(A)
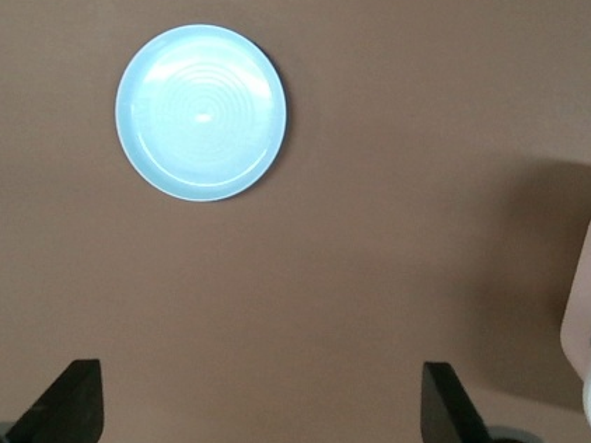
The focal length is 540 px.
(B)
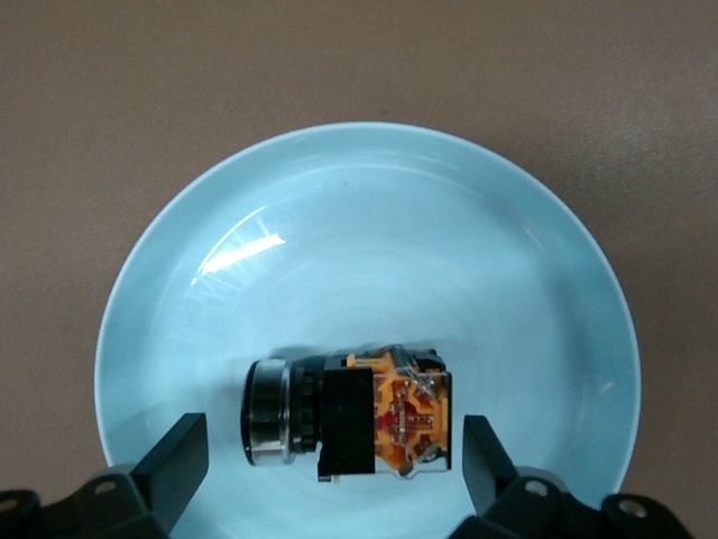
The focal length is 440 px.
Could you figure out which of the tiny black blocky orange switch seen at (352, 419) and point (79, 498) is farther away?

tiny black blocky orange switch seen at (352, 419)

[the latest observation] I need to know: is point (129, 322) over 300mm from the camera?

Nope.

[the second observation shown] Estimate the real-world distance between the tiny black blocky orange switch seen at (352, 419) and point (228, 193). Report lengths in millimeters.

85

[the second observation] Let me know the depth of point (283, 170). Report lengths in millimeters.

145

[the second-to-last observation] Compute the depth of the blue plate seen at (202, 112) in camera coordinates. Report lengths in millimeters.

578

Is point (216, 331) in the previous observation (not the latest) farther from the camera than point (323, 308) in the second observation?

Yep.

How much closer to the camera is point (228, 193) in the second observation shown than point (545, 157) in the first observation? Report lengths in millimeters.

405

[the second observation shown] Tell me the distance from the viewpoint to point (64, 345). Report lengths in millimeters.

166

